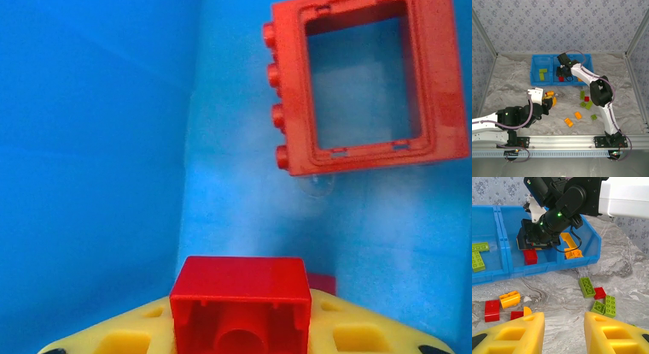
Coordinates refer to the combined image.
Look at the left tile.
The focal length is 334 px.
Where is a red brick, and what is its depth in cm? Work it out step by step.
Location: (240, 317)
Edges: (174, 322), (309, 322)
Apparent size = 309 - 174 = 135 px
Actual size ≈ 2.9 cm
Distance = focal length * actual size / apparent size = 334 * 2.9 / 135 = 7.2 cm
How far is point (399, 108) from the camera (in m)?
0.136
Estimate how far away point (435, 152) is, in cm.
10.6
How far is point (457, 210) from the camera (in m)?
0.131
